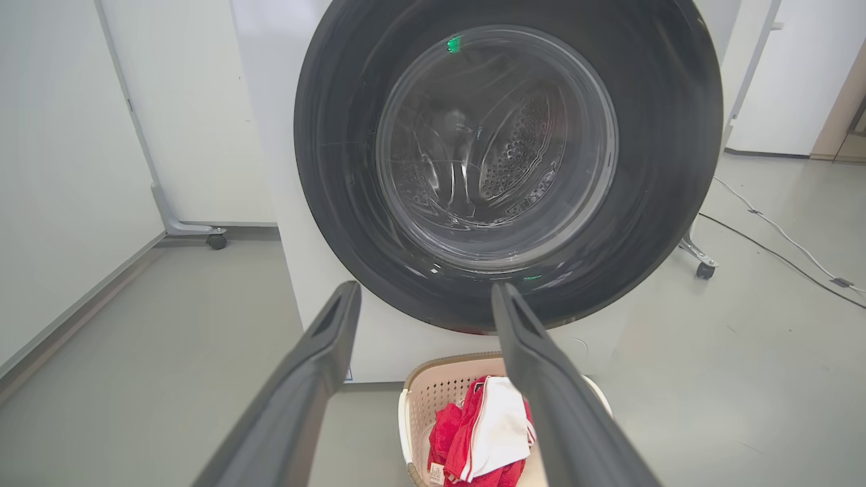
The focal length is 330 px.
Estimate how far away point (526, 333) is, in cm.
7.8
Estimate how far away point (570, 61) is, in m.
0.381
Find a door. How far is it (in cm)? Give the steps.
Location: (664, 170)
Endpoints: (298, 167), (715, 167)
Size in pixels = 715 - 298 = 417 px
Real size ≈ 45.6 cm
Distance from the camera = focal length · real size / size in pixels = 330 · 45.6 / 417 = 36.1 cm
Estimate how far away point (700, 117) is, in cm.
31.7
